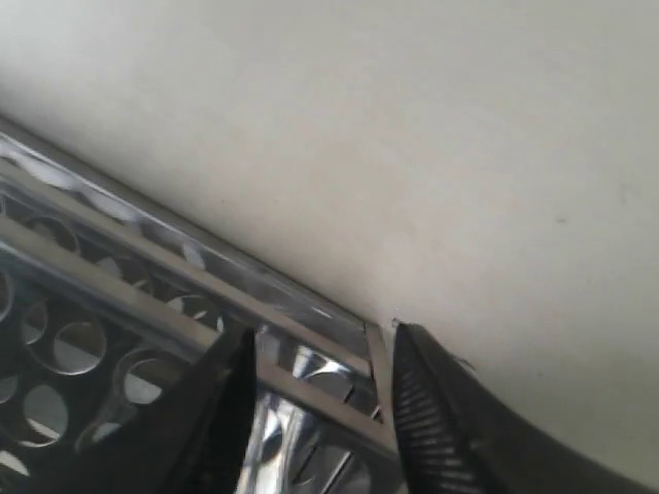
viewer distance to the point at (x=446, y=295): 22 centimeters.
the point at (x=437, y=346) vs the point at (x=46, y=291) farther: The point at (x=46, y=291).
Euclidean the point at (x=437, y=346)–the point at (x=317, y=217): 11 centimeters.
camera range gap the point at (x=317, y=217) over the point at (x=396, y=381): 10 centimeters.
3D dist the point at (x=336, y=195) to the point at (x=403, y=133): 4 centimeters.
